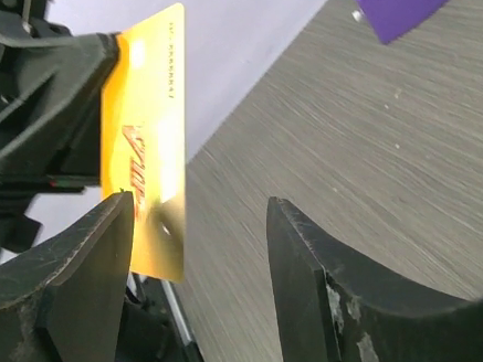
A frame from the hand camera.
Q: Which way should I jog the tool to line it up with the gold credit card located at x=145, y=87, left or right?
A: left
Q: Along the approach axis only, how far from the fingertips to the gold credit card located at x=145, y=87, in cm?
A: 3.8 centimetres
